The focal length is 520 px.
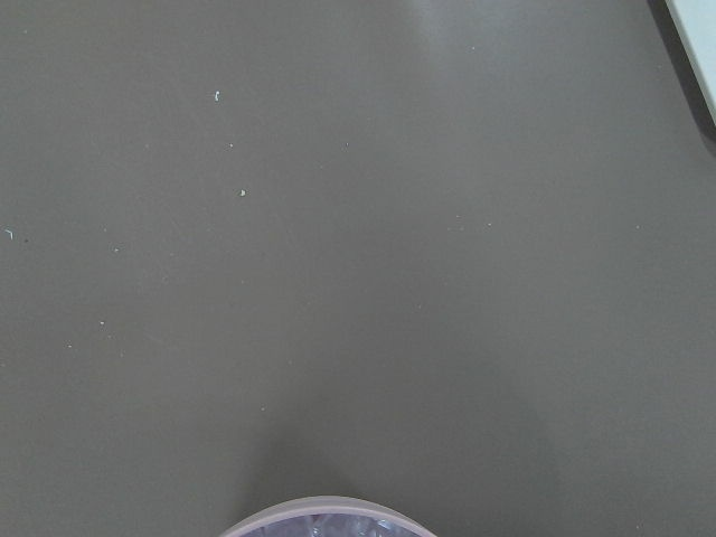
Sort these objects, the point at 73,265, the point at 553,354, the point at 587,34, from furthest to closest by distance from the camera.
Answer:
the point at 587,34 → the point at 553,354 → the point at 73,265

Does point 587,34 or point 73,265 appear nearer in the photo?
point 73,265

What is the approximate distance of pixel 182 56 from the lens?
0.366m

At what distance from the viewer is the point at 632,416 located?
14.78 inches

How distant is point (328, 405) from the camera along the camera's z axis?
356mm

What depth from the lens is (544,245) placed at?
1.248 feet

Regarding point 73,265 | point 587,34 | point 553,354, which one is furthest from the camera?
point 587,34

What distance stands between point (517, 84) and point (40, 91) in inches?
13.31

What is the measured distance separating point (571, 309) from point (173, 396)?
0.934 feet

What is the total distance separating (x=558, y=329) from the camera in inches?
14.80

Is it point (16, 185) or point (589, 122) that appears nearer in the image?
point (16, 185)

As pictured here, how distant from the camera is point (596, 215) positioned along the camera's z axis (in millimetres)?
386

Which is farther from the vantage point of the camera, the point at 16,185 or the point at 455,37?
the point at 455,37

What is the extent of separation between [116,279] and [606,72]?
0.388m

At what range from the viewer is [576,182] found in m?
0.387

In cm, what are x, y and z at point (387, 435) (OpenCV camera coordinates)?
(2.0, 11.3, 35.8)

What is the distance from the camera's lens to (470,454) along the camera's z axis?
362 millimetres

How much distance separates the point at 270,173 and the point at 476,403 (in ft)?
0.710

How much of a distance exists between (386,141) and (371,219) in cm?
5.8

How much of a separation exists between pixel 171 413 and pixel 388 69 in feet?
0.933

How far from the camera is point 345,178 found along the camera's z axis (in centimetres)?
37.0

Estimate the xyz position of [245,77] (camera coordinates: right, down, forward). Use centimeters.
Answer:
(-8.0, -13.8, 36.9)

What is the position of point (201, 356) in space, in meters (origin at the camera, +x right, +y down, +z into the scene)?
(-0.105, 0.057, 0.350)
